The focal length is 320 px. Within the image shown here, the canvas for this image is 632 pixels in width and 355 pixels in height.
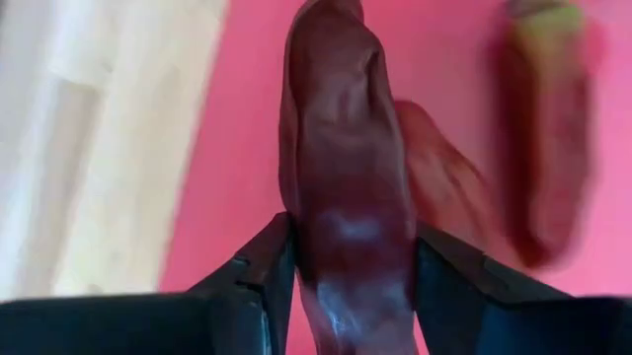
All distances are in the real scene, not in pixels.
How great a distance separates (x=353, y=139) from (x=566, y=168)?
117 millimetres

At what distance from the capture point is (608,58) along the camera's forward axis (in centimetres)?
16.6

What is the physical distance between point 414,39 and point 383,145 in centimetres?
12.3

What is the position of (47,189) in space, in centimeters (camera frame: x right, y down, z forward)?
(-17.8, 0.8, 21.3)

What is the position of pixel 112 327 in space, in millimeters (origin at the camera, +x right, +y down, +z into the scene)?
(-24, 17, 37)

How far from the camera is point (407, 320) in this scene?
3.53 inches

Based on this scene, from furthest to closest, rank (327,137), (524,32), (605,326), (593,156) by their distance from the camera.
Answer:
(593,156) > (524,32) > (327,137) > (605,326)

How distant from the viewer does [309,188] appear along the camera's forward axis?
0.088m

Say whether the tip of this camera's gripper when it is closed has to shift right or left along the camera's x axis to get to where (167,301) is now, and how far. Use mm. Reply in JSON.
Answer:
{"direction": "left", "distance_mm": 27}

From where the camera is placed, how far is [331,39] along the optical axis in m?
0.087

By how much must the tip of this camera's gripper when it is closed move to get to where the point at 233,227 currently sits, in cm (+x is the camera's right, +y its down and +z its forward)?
(-5.9, 1.1, 8.5)

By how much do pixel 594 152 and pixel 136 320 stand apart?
8.51 inches

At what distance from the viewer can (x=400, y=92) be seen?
0.181m

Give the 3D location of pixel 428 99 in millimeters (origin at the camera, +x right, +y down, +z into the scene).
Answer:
(63, -44, 179)

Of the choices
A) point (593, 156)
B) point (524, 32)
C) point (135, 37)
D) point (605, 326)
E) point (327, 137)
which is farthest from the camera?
point (135, 37)

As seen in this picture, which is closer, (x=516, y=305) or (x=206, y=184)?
(x=516, y=305)

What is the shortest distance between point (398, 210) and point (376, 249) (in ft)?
0.040

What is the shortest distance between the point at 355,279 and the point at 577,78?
0.448 ft

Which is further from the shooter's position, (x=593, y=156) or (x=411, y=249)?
(x=593, y=156)

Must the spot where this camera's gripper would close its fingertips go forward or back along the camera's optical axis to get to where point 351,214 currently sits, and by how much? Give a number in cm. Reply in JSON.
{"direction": "back", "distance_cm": 2.3}

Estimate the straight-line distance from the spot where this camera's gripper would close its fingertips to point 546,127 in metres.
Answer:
0.107

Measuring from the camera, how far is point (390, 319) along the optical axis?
9.0cm

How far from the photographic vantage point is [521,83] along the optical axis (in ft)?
0.492

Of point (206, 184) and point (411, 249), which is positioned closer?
point (411, 249)

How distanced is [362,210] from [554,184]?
0.112m

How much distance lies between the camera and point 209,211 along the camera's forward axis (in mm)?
196

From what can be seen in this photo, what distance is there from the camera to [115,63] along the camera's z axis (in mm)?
206
